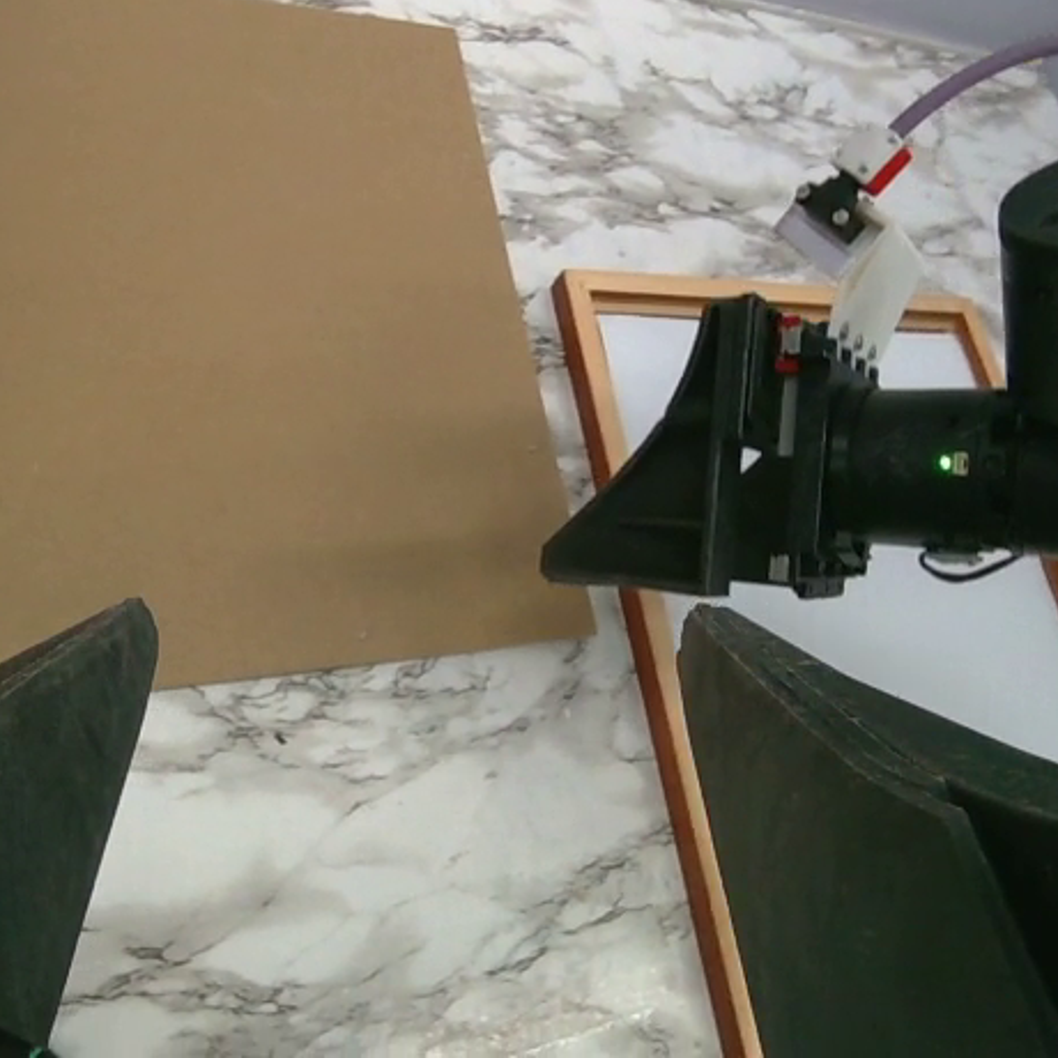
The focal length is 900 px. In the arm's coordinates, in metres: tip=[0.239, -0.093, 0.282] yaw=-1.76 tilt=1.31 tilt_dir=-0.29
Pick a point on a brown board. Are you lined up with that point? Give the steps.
Brown board: at (231, 369)
Spot straight below the gripper: (234, 801)
Offset right in the image ≈ -0.023 m
Offset up in the image ≈ 0.204 m
Image right, in the arm's axes = (cos(yaw), sin(yaw)) = (cos(-1.76), sin(-1.76)) = (-0.188, -0.982)
Image up, in the arm's axes = (-sin(yaw), cos(yaw)) = (0.982, -0.188)
Move = offset right × image right + offset up × image up = -0.023 × (-0.188, -0.982) + 0.204 × (0.982, -0.188) = (0.205, -0.016) m
Target = tip + move = (0.239, -0.093) + (0.205, -0.016) = (0.444, -0.109) m
Distance to move = √(0.205² + (-0.016)²) = 0.206 m
Lined up (within 0.02 m)? 0.206 ≥ 0.02, so no
